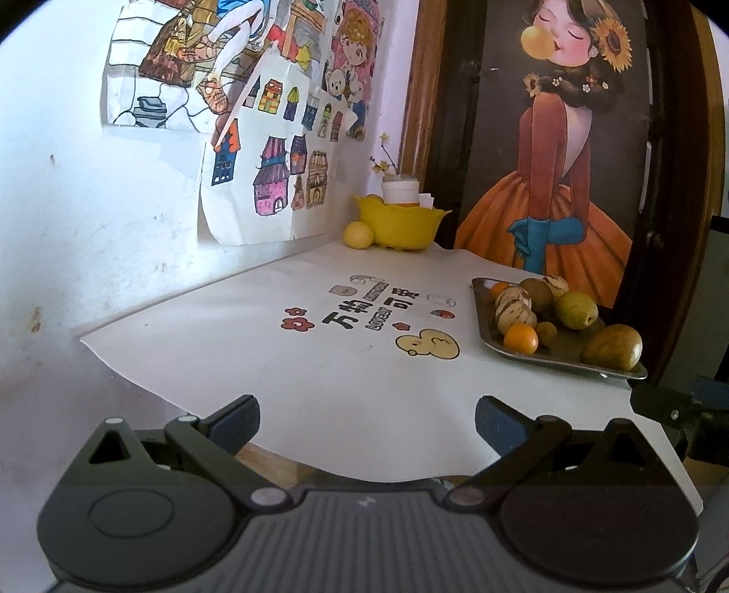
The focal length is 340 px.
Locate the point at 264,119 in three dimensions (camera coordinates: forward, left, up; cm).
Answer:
(36.7, 13.1, 25.2)

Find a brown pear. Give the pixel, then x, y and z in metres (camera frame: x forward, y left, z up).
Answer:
[612,347], at (0.275, -0.247, -0.031)

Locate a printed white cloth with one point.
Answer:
(364, 319)

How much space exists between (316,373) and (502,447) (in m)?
0.16

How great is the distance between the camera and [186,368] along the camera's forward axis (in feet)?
0.71

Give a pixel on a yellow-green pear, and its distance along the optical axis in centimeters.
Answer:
(577, 309), 38.6 centimeters

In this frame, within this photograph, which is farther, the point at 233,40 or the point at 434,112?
the point at 434,112

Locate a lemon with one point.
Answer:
(358, 235)

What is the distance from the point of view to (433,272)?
586mm

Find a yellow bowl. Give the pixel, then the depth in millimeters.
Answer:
[398, 223], 668 millimeters

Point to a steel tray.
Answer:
(558, 354)

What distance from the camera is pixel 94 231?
207 mm

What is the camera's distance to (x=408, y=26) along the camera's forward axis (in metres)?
0.65

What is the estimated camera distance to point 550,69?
73.5 centimetres

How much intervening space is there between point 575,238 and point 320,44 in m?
0.90

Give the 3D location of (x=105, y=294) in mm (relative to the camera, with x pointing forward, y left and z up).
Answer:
(233, 232, 20)

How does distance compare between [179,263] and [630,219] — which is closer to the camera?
[179,263]

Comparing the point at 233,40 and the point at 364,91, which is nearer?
the point at 233,40

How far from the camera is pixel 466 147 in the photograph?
0.92m

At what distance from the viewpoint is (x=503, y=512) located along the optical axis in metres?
0.05

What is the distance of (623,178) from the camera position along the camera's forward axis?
779mm

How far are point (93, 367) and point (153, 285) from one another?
0.10 metres

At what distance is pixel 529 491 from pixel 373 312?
320 millimetres
